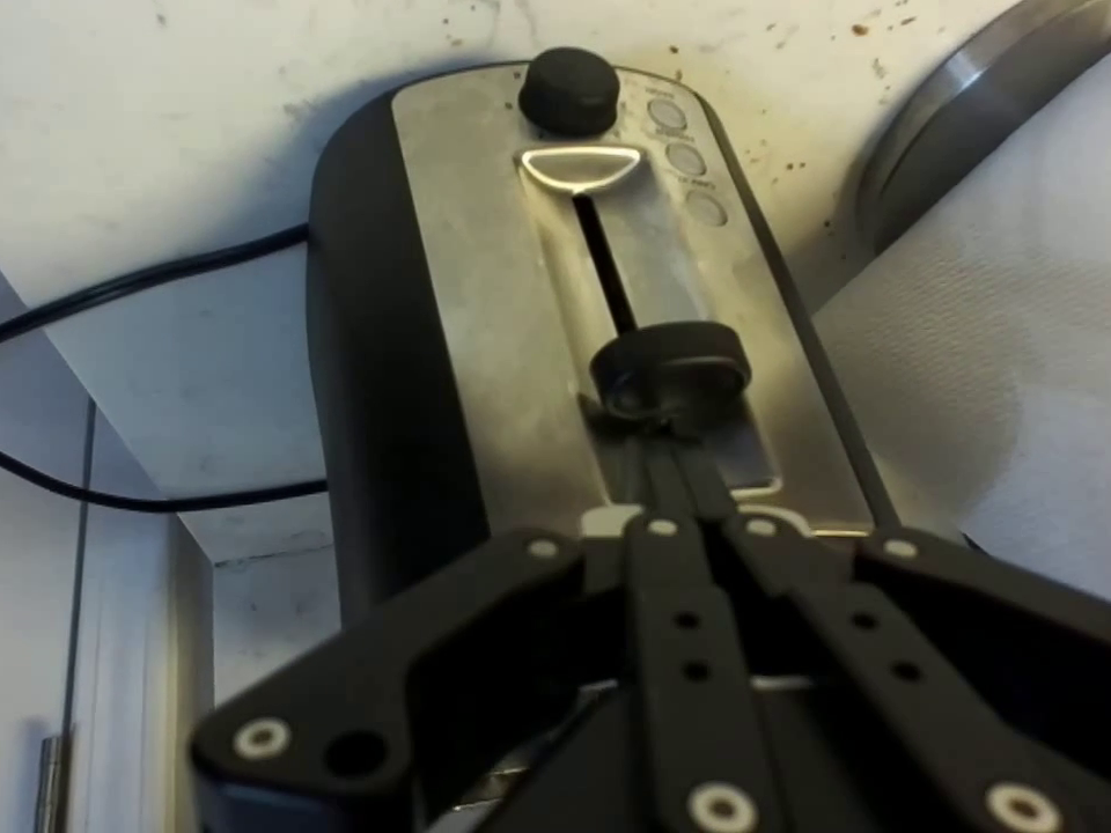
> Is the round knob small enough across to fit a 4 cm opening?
yes
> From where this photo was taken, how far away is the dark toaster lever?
18.5 cm
